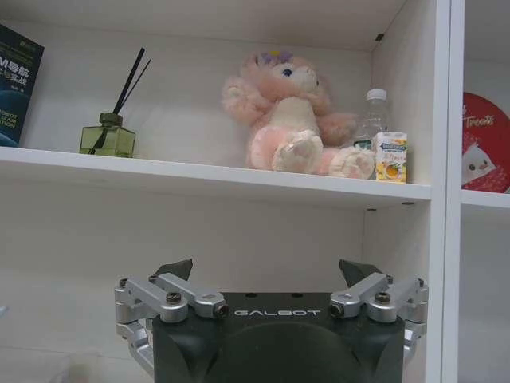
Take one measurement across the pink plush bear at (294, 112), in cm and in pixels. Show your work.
Real span ≈ 21.7 cm
Edges: (224, 106), (354, 118)
Span in pixels = √((354 − 224)² + (118 − 106)²) = 131 px
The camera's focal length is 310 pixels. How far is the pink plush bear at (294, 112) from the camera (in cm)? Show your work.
Distance from the camera = focal length × real span ÷ span in pixels = 310 × 21.7 ÷ 131 = 51.4 cm
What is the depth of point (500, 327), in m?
0.580
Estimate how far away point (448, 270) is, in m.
0.366
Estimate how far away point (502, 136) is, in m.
0.547
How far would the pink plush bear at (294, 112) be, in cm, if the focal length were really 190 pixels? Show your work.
Distance from the camera = focal length × real span ÷ span in pixels = 190 × 21.7 ÷ 131 = 31.5 cm
